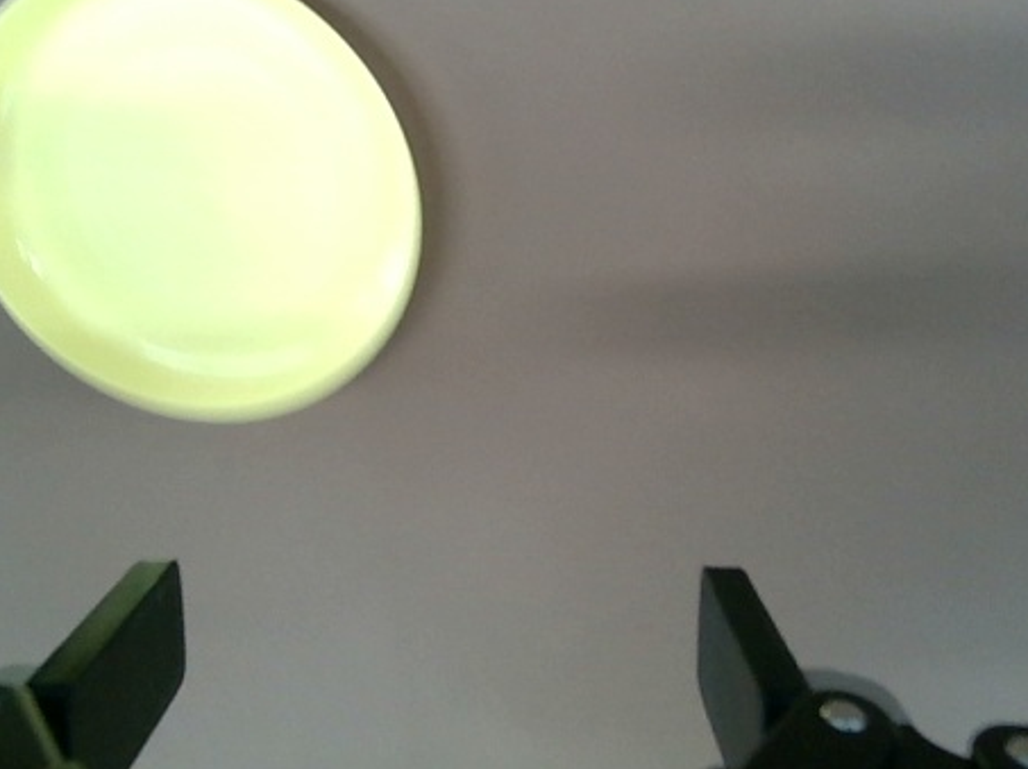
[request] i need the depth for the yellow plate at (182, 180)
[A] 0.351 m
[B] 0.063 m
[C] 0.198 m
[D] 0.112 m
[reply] [A]
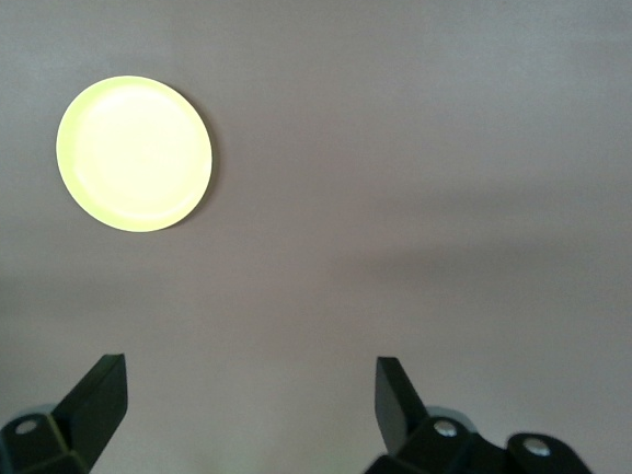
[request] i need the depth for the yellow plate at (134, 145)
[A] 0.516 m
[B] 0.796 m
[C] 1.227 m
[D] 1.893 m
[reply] [A]
